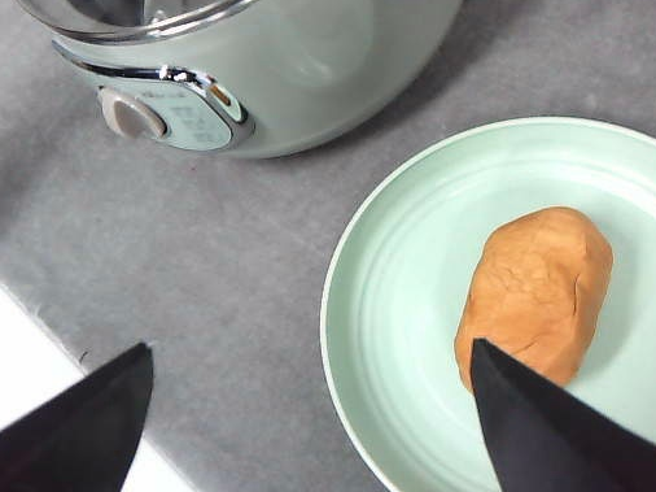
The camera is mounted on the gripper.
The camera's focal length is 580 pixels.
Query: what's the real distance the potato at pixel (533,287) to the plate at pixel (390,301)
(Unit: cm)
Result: 9.1 cm.
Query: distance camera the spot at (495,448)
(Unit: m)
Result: 0.115 m.
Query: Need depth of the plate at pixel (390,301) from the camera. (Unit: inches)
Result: 12.3 in.
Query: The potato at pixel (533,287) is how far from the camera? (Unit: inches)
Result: 9.4 in.
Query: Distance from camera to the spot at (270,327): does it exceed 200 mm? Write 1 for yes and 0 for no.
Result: 1
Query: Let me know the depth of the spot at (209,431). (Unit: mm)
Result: 331 mm.
